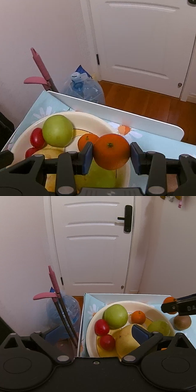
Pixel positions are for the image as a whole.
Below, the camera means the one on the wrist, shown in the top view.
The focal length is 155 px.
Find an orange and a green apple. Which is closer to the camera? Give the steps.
Orange: pixel (111, 151), depth ≈ 12.0 cm
Green apple: pixel (57, 130), depth ≈ 22.5 cm
Depths: 12.0 < 22.5
Closer to the camera: orange
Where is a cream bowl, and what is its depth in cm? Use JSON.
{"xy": [96, 120], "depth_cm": 25.0}
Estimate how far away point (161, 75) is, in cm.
119.2
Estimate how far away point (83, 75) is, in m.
0.863
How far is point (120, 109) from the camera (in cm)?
129.0
